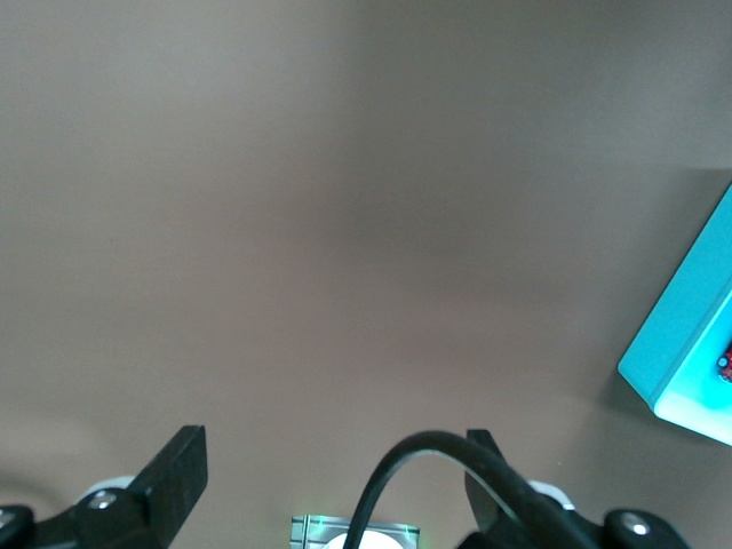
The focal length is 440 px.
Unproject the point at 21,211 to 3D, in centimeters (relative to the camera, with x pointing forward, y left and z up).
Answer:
(51.0, 40.5, 7.6)

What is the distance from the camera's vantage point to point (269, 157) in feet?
1.62

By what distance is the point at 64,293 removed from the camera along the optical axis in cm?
53.6

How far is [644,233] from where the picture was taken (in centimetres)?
51.7

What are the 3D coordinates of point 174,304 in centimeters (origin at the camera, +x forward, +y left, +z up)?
(54.0, 23.8, -3.5)

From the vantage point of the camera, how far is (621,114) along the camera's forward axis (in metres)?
0.48

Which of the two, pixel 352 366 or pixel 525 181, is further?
pixel 352 366

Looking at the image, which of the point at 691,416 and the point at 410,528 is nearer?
the point at 691,416

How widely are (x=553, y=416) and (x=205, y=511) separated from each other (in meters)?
0.50

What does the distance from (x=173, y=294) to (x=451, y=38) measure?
0.43 m

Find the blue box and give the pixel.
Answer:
(686, 367)

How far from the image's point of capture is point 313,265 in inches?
20.74

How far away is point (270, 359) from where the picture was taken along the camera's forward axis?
1.832 ft

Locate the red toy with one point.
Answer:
[725,364]

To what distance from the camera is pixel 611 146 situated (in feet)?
1.61

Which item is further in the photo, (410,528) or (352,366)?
(410,528)

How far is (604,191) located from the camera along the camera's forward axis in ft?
1.65

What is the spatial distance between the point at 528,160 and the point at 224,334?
0.41 meters

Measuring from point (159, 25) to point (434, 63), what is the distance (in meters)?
0.29
